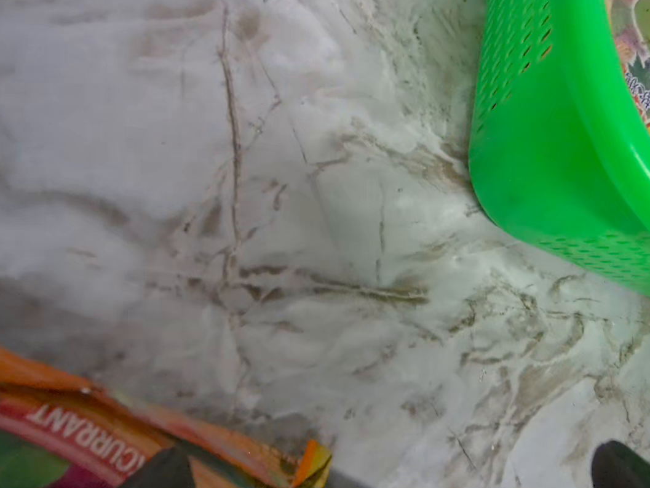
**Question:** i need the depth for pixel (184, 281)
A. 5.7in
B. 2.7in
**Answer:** A.

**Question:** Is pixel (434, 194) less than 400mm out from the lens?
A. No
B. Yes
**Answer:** B.

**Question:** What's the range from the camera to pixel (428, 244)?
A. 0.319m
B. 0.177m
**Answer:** B.

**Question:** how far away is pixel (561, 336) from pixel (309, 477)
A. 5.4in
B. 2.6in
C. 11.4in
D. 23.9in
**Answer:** A.

